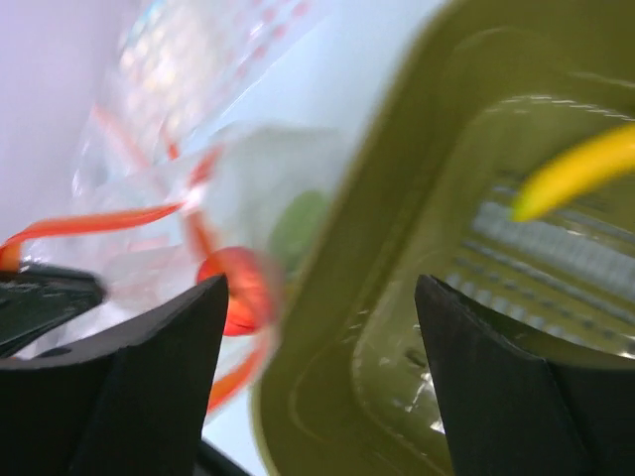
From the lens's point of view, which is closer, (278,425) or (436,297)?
(436,297)

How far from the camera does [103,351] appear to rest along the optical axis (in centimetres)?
7.5

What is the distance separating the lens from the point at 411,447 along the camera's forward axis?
0.346 meters

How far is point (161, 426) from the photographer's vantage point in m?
0.094

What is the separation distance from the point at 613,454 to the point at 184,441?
98mm

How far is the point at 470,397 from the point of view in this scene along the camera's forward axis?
0.103 meters

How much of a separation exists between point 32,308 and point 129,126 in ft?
1.941

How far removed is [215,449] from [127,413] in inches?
19.57

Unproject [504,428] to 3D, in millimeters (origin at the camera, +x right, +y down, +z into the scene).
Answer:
(39, 40, 85)

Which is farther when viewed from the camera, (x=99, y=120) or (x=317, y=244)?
(x=99, y=120)

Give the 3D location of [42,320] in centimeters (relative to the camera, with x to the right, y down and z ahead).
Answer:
(-13.8, 3.5, 18.1)

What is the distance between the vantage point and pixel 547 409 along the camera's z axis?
6.9 centimetres

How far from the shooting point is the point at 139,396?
0.084 m

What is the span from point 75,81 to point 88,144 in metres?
0.110

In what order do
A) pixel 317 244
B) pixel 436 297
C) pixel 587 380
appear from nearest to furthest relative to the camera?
pixel 587 380
pixel 436 297
pixel 317 244

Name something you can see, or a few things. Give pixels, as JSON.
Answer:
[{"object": "yellow banana", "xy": [580, 169]}, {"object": "clear zip-top bag", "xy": [249, 160]}]

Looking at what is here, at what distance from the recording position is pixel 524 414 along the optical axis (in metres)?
0.076

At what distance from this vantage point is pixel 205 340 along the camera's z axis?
120 mm
